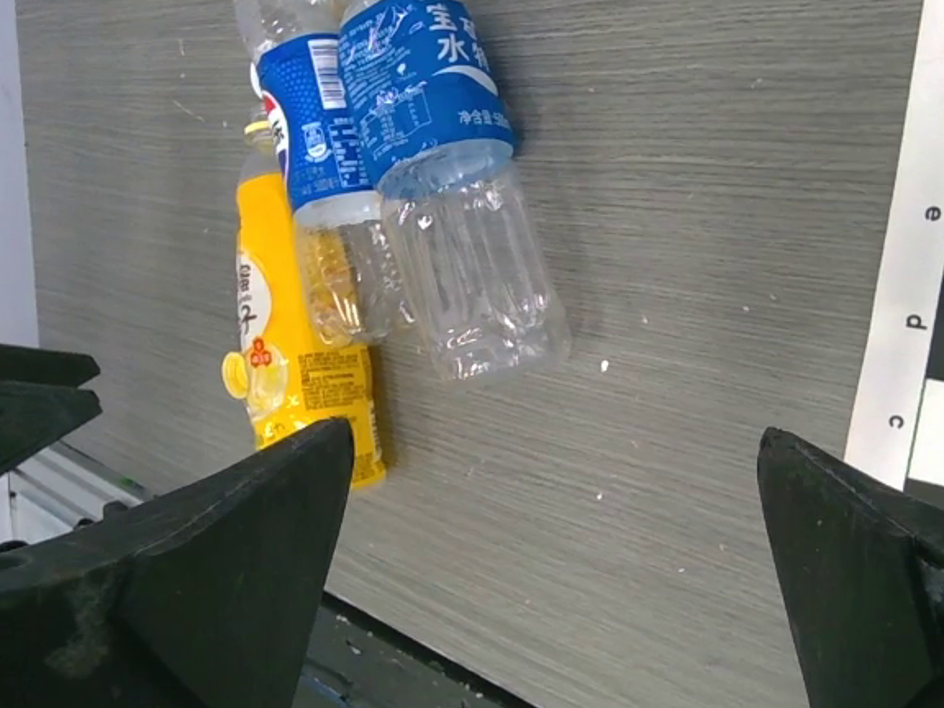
Taken left-right from the claw, the yellow bottle is located 13cm left.
For the fingertips to be even with the yellow bottle, the arm must advance 14cm.
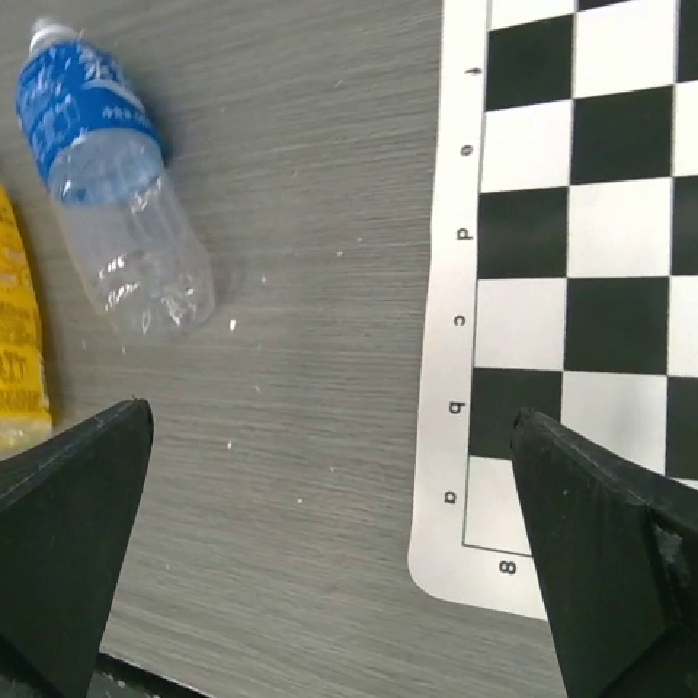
Taken left-right from the claw, the blue label is located 13cm left.
For the fingertips to be even with the bottle at column 141, row 261, the arm must advance 13cm.
